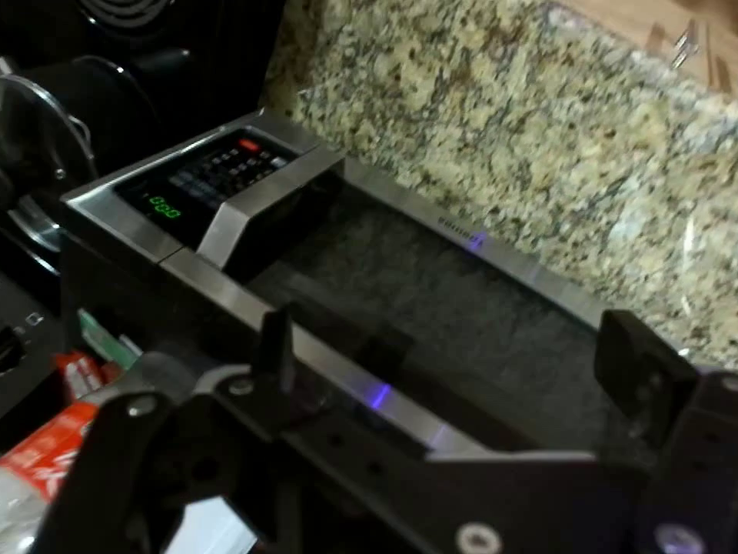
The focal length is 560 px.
[request] need distance the microwave near (x=463, y=324) to pixel (x=163, y=52)
[reply] approx. 44.4 centimetres
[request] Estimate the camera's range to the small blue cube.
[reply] no small blue cube in this image
[request] I need to know if the bottle is closer than 40 centimetres to the camera.
[reply] yes
